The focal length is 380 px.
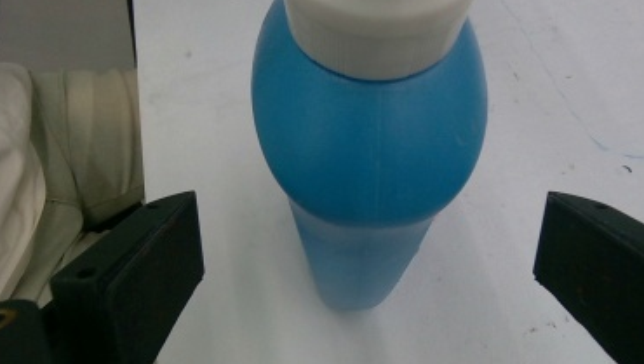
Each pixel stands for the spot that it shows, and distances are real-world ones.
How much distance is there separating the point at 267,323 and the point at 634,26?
1.219ft

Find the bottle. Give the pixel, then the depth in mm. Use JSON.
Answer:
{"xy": [368, 141], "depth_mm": 65}

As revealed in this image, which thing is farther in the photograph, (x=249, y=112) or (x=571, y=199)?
(x=249, y=112)

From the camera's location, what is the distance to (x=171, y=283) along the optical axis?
82mm

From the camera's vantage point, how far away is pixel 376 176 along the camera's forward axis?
0.067 meters

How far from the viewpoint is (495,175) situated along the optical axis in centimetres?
25.2

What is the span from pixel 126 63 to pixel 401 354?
1185 mm

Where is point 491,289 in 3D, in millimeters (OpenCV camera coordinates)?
(101, 64, 220)

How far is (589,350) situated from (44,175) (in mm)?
467

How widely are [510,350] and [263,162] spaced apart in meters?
0.187

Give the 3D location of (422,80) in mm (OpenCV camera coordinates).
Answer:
(16, -17, 62)

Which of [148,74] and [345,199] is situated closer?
[345,199]

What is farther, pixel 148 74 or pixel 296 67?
pixel 148 74

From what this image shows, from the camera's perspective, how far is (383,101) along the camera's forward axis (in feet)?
0.204

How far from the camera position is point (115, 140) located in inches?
16.74

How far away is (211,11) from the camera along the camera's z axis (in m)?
0.320

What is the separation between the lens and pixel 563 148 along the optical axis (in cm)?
26.0

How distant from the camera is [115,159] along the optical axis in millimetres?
429
